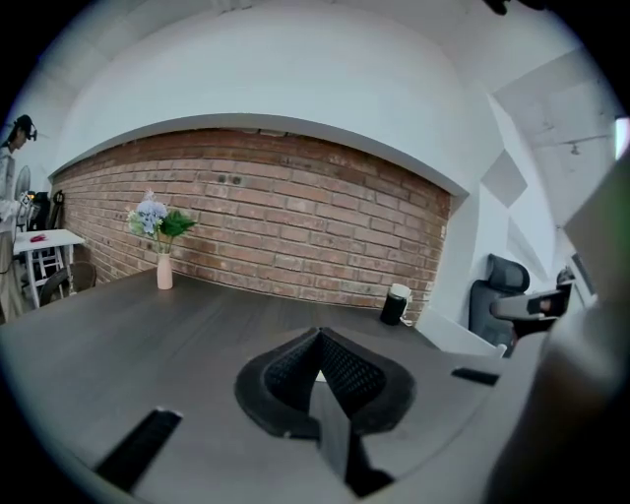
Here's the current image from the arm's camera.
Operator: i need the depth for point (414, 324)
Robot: 55.4 centimetres.
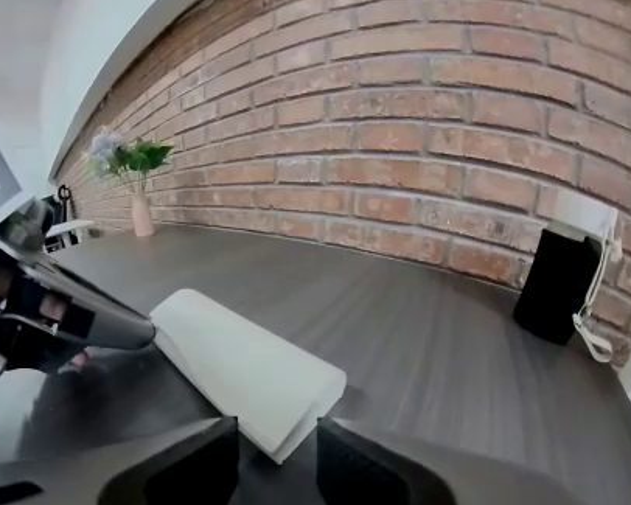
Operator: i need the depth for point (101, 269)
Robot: 33.3 centimetres.
